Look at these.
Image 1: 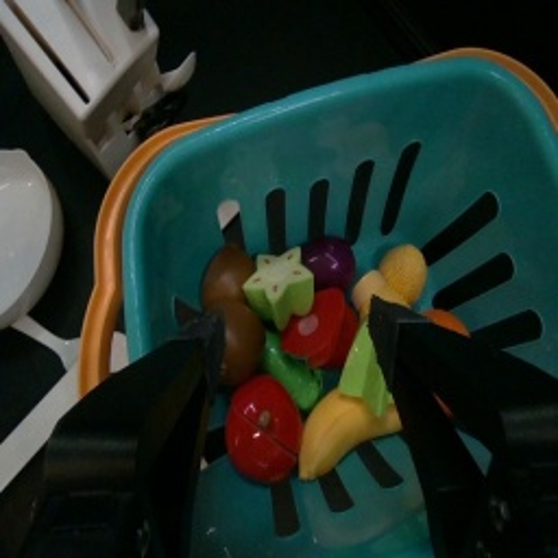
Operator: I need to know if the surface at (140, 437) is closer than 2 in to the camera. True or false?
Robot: False
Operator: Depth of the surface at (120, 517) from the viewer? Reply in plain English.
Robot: The range from the camera to the surface at (120, 517) is 2.6 in.
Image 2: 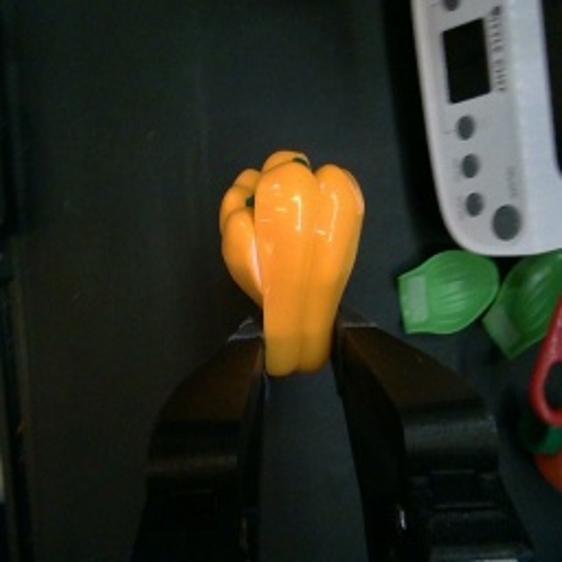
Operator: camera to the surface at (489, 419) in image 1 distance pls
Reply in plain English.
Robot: The camera is separated from the surface at (489, 419) in image 1 by 2.9 in.
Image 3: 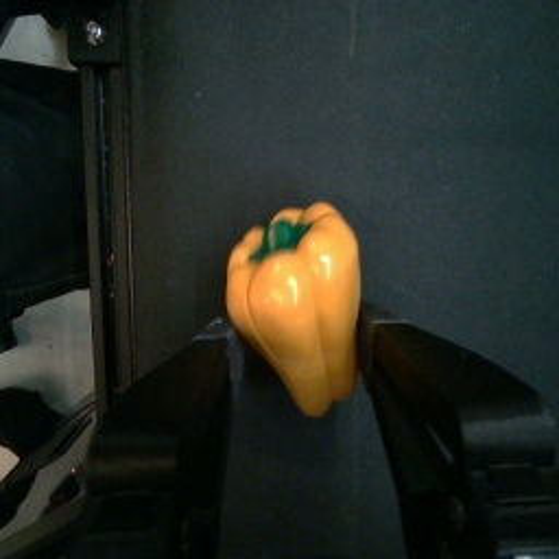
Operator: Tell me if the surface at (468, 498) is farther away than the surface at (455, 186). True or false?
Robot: False
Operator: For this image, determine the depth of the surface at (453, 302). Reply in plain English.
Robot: The distance between the lens and the surface at (453, 302) is 6.4 in.
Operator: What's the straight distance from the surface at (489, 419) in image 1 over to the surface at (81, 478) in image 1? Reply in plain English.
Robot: The segment joining the surface at (489, 419) in image 1 and the surface at (81, 478) in image 1 has a length of 3.4 in.
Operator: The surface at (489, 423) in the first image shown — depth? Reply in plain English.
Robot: The depth of the surface at (489, 423) in the first image shown is 2.9 in.
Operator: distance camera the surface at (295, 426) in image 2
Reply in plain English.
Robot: The picture puts the surface at (295, 426) in image 2 at a depth of 7.7 in.
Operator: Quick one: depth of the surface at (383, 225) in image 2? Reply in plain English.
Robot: In camera coordinates, the surface at (383, 225) in image 2 has a depth of 7.8 in.
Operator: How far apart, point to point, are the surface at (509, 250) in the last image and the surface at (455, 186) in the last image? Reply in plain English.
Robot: Straight-line distance, the surface at (509, 250) in the last image to the surface at (455, 186) in the last image: 1.4 in.
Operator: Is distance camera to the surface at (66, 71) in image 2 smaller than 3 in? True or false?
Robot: False
